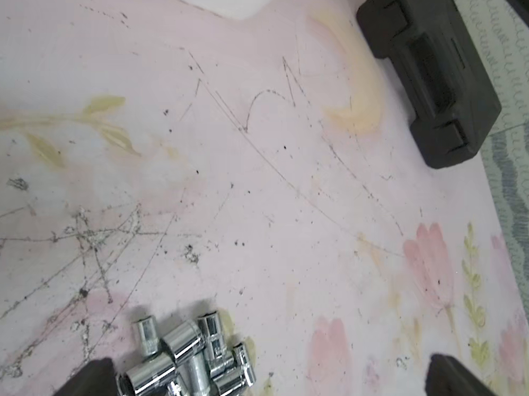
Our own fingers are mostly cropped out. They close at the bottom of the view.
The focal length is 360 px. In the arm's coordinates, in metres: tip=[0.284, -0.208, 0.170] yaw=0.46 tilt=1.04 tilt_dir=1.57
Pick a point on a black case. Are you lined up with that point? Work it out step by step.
Black case: at (410, 18)
Spot straight below the gripper: (118, 360)
Gap right in the picture ≈ 0.257 m
Gap up in the picture ≈ 0.339 m
Picture right, in the arm's axes = (cos(yaw), sin(yaw)) = (cos(0.46), sin(0.46)) = (0.896, 0.444)
Picture up, in the arm's axes = (-sin(yaw), cos(yaw)) = (-0.444, 0.896)
Move = gap right × picture right + gap up × picture up = 0.257 × (0.896, 0.444) + 0.339 × (-0.444, 0.896) = (0.080, 0.418) m
Target = tip + move = (0.284, -0.208) + (0.080, 0.418) = (0.364, 0.210) m
Length of the move = √(0.080² + 0.418²) = 0.426 m
Lined up (within 0.02 m)? 0.426 ≥ 0.02, so no
